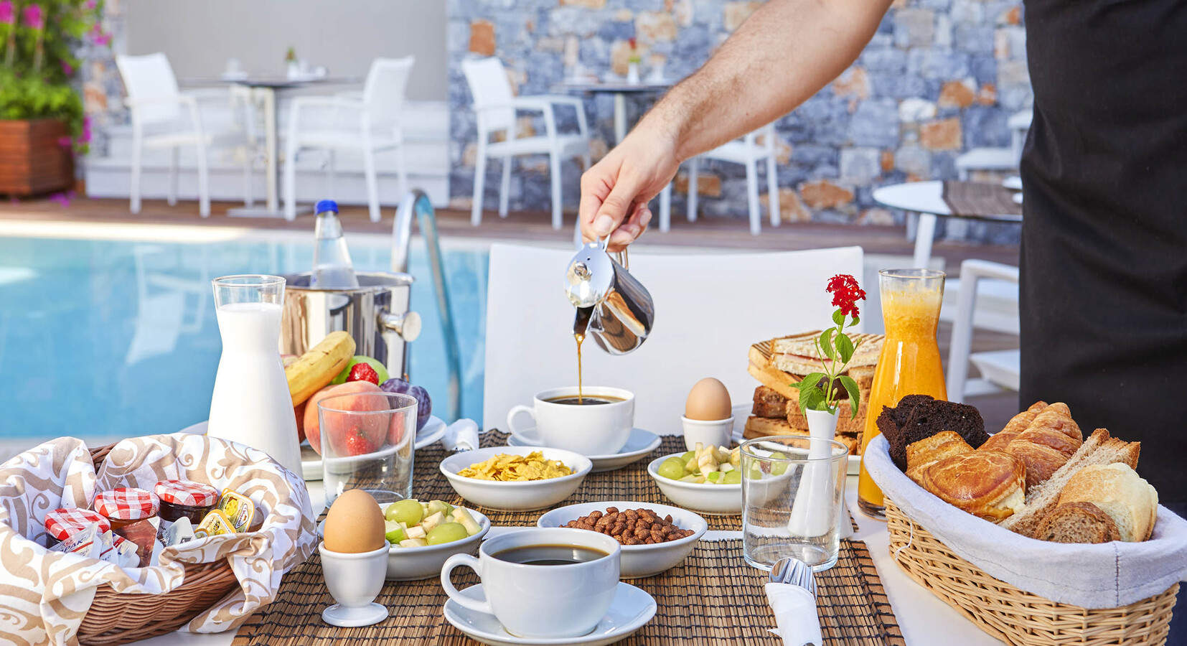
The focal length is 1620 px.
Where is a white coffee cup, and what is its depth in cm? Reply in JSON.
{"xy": [542, 584], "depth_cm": 113.5}
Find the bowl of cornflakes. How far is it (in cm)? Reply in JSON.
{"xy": [515, 476], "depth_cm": 144.1}
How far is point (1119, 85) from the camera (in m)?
1.60
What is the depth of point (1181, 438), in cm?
161.5
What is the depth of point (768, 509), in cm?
130.2
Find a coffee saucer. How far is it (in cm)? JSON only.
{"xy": [617, 459], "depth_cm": 156.1}
